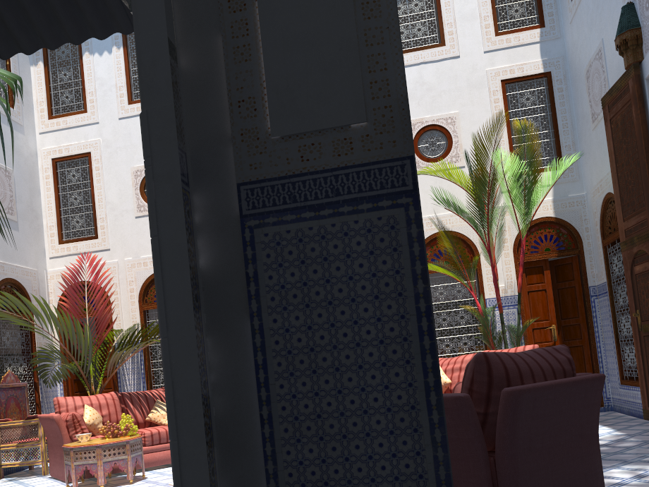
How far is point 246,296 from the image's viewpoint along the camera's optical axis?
1656 mm

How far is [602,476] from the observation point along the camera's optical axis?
231 cm

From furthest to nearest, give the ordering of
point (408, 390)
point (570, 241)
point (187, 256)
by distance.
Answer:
1. point (570, 241)
2. point (408, 390)
3. point (187, 256)

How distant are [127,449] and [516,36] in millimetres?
5284

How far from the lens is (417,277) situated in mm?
1582

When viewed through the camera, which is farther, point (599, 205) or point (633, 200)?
point (599, 205)

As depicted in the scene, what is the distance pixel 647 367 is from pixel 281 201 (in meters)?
3.87

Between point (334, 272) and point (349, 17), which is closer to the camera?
point (334, 272)

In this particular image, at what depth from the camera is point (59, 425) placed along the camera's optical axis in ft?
15.0

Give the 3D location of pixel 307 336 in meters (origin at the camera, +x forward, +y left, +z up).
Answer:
(1.60, 0.04, -0.24)

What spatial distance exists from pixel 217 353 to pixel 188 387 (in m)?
0.31

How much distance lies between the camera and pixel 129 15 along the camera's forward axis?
2.62m

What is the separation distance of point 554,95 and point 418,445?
555cm

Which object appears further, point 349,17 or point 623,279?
point 623,279

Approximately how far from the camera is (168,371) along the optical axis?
134 centimetres

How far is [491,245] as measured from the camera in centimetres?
529

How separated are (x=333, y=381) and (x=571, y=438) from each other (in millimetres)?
1173

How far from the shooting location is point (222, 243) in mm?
1692

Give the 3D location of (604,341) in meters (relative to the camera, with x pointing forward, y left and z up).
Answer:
(5.80, -2.64, -0.92)

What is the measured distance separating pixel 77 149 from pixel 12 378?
264 cm

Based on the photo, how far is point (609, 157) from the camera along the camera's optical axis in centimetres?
492

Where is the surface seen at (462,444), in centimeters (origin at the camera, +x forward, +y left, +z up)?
(208, -48, -69)

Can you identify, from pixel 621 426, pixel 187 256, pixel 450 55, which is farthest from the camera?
pixel 450 55
